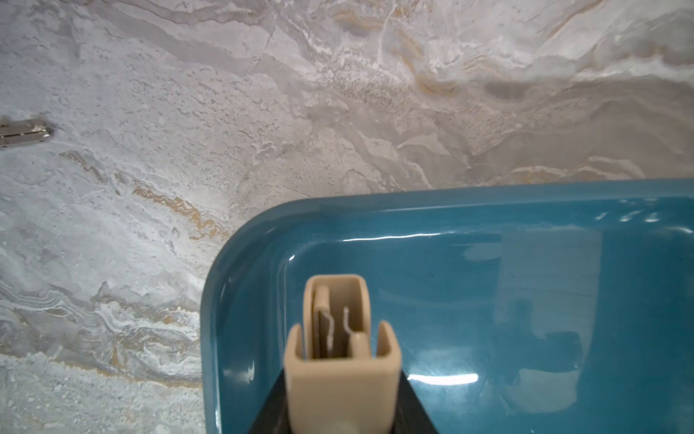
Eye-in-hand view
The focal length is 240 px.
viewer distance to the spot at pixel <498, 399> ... 7.2 inches
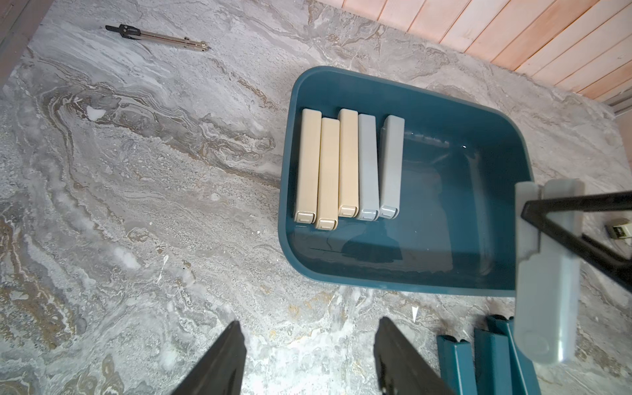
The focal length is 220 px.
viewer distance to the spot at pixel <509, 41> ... 17.4 inches
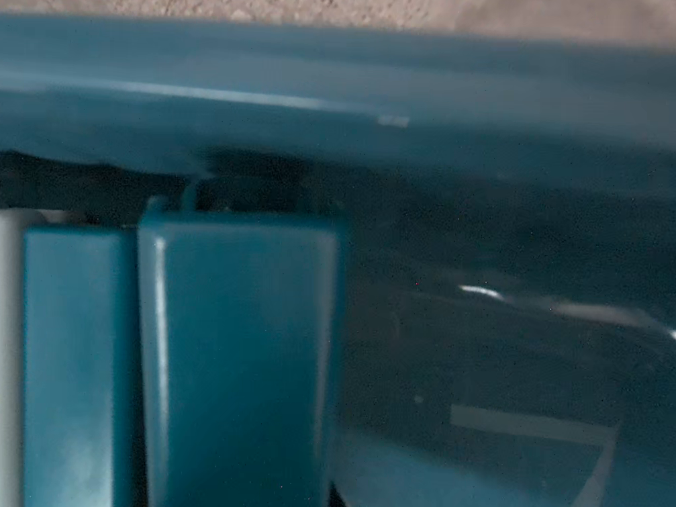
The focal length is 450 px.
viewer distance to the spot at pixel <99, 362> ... 2.9 inches
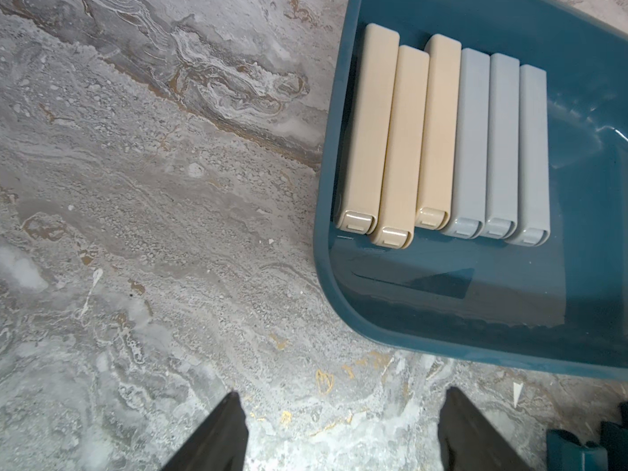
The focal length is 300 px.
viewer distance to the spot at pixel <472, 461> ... 2.8 inches
